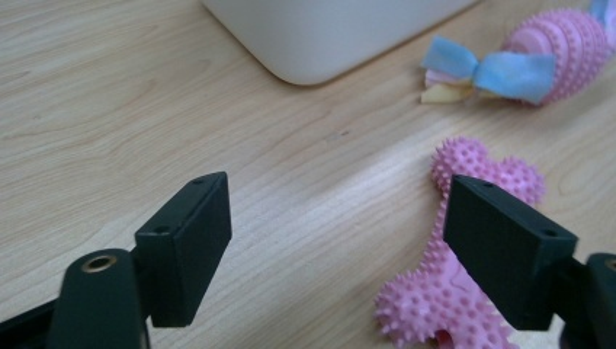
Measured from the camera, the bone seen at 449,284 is 5.4 inches away.
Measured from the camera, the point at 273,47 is 8.0 inches away.
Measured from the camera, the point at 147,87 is 8.9 inches away.
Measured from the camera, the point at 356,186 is 7.5 inches away.
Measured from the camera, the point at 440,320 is 5.2 inches away.
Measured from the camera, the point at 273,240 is 6.8 inches away.
